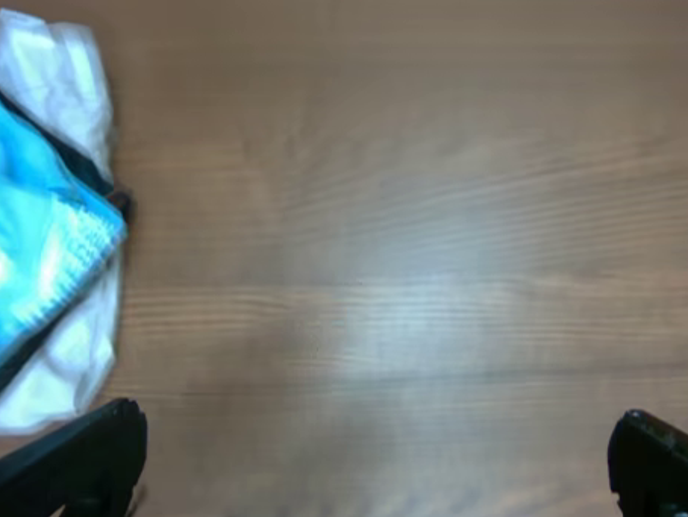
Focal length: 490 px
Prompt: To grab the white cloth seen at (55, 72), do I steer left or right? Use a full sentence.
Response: For alignment with the white cloth seen at (55, 72), the direction of travel is left.

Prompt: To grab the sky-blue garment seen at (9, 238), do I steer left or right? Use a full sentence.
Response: For alignment with the sky-blue garment seen at (9, 238), the direction of travel is left.

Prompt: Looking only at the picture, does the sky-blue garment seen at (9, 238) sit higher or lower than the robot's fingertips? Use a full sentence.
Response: The sky-blue garment seen at (9, 238) is higher in the picture.

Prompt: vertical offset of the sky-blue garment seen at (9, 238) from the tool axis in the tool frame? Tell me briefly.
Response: The gripper should go 4.3cm down.

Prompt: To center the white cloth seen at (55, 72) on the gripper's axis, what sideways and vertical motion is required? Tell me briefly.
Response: Go 22.9cm left and 3.7cm up.

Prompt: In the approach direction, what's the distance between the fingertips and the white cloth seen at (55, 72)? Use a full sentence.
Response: The fingertips would draw level with the white cloth seen at (55, 72) after a forward move of 29.1cm.

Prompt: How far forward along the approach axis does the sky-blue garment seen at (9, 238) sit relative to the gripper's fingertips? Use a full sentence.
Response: For the fingertips to be even with the sky-blue garment seen at (9, 238), the arm must advance 18.6cm.

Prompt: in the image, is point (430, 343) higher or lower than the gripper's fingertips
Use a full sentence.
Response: In the image, point (430, 343) appears higher than the gripper's fingertips.

